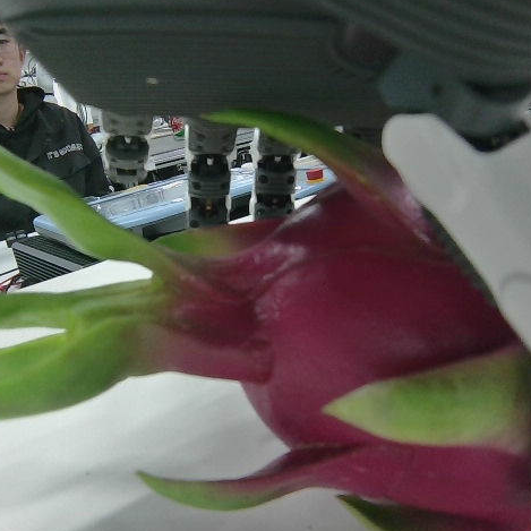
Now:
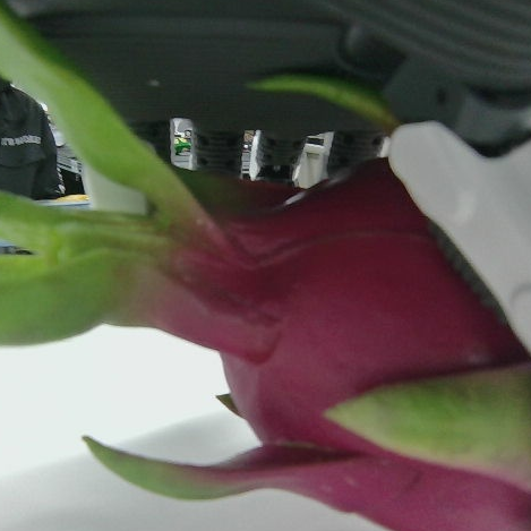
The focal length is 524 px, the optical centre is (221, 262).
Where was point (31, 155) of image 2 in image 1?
[77, 163]
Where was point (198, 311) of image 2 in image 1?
moved
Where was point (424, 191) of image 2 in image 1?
moved
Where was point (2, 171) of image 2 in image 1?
hidden
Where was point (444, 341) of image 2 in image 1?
moved
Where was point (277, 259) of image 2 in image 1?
moved
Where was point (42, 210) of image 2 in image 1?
moved
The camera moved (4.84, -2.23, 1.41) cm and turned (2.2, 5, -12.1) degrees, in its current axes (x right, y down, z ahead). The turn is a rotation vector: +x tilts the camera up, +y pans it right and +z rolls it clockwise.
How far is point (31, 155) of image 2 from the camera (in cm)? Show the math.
Same point in image 1: (77, 163)
Lens distortion: small
Without the rotation = (77, 163) rotated by (-2.2, -5, 12.1) degrees = (51, 148)
Disparity in x = 51 − 31 = 20 px
Pixels from centre = 51 − 221 = -170 px
Depth = (focal length × move right − pixels from centre × move ahead) ÷ disparity = (524 × 4.84 − (-170) × 1.41) ÷ 20 = (2536.16 − (-239.7)) ÷ 20 = 2775.86 ÷ 20 = 138.8 cm
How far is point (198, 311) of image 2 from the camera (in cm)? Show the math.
Same point in image 1: it moved, so can't triangulate
Depth by eye ≈ 9.7 cm
